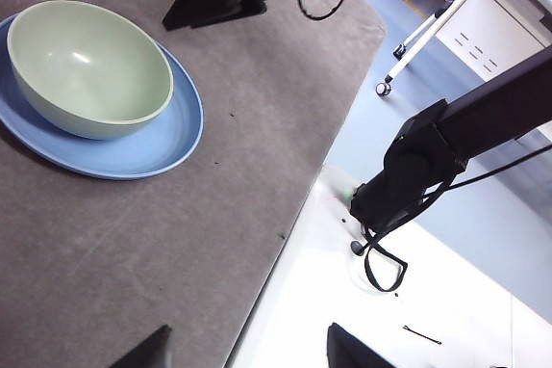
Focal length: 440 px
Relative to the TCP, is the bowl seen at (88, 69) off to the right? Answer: no
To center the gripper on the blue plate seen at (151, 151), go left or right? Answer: left
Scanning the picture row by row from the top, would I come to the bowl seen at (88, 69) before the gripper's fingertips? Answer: yes
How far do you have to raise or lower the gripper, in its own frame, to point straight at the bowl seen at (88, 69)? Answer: up 6.9 centimeters
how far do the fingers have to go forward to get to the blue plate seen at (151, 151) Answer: 33.3 centimeters
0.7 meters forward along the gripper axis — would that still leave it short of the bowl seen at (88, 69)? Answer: no
